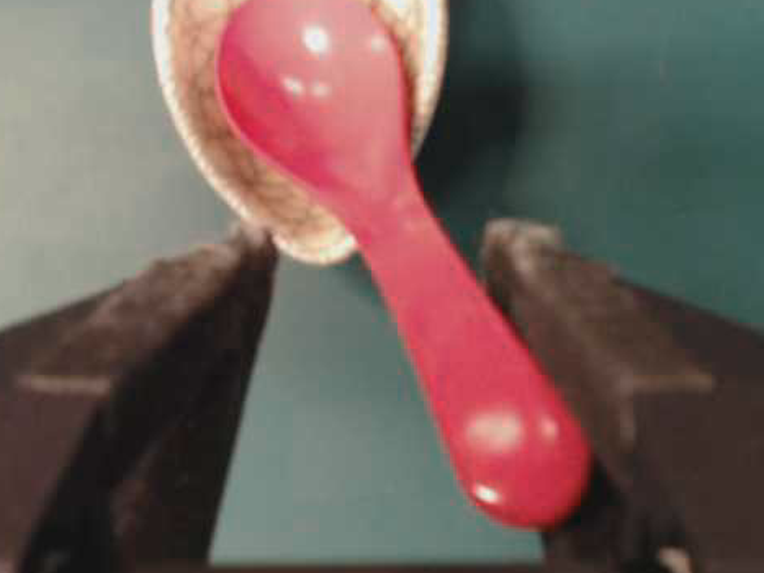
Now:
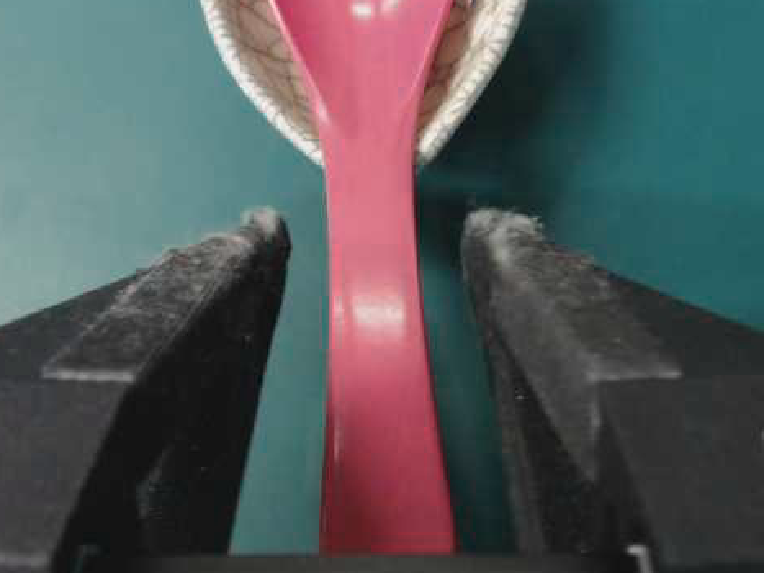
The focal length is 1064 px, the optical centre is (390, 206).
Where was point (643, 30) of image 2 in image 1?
[552, 77]
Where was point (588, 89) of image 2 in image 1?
[506, 137]
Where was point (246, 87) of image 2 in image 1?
[211, 189]
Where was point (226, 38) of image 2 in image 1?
[191, 144]
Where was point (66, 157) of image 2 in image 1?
[74, 227]
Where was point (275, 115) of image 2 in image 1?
[238, 213]
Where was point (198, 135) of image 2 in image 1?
[181, 200]
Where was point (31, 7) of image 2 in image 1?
[25, 85]
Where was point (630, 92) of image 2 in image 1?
[542, 138]
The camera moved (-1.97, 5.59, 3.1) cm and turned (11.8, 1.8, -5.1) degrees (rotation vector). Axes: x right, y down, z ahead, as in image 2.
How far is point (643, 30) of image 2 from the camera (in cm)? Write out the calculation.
Match in image 1: (552, 77)
Lens distortion: small
With the camera's turn undone = (552, 77) rotated by (-11.8, -1.8, 5.1) degrees = (519, 310)
Disparity in y = 310 - 30 = 280 px
Pixels from centre = 310 - 206 = 104 px
Depth = (focal length * move down - pixels from centre * move ahead) / disparity = (1064 * 5.59 - 104 * 3.1) / 280 = (5947.76 - 322.4) / 280 = 5625.36 / 280 = 20.1 cm
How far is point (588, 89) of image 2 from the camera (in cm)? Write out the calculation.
Match in image 1: (506, 137)
Lens distortion: small
With the camera's turn undone = (506, 137) rotated by (-11.8, -1.8, 5.1) degrees = (469, 366)
Disparity in y = 366 - 89 = 277 px
Pixels from centre = 366 - 206 = 160 px
Depth = (focal length * move down - pixels from centre * move ahead) / disparity = (1064 * 5.59 - 160 * 3.1) / 277 = (5947.76 - 496) / 277 = 5451.76 / 277 = 19.7 cm
